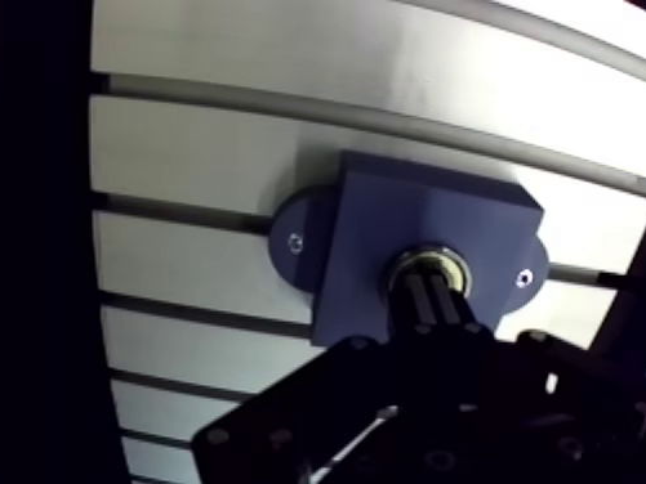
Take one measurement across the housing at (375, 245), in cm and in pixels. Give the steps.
Real size ≈ 10.3 cm
Endpoints: (270, 256), (538, 229)
Apparent size = √((538 - 270)² + (256 - 229)²) = 269 px
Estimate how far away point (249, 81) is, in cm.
17.0
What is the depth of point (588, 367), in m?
0.114
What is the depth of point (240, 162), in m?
0.185
